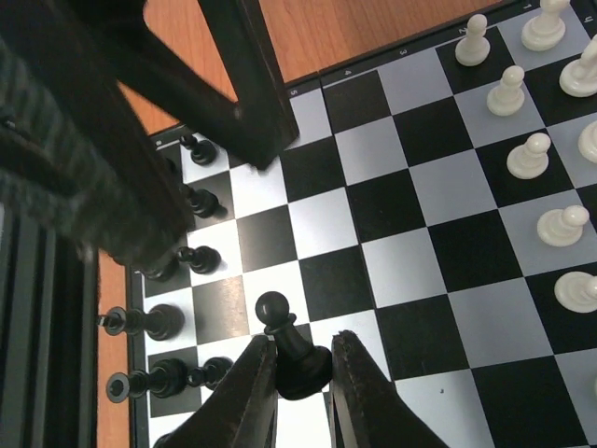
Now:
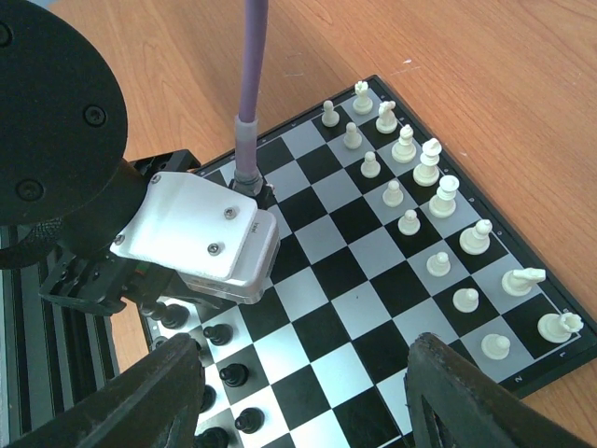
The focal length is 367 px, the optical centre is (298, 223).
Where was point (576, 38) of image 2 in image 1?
out of view
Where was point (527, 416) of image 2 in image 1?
on the gripper
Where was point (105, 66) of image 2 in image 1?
moved
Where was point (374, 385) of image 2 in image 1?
out of view
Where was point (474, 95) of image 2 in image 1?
out of view
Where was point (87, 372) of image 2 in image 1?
[68, 341]
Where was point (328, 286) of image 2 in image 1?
[394, 355]
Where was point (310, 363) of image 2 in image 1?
out of view
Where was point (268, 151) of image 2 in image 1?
[351, 90]
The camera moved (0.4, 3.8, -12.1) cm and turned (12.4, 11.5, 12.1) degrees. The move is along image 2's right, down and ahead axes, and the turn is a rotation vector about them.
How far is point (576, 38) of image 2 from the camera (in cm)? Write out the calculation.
Same point in image 1: out of view, so can't triangulate
Depth by eye ≈ 33.7 cm
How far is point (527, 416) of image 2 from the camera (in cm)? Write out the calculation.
Same point in image 1: it moves with the camera, so can't triangulate
Depth by eye ≈ 5.4 cm
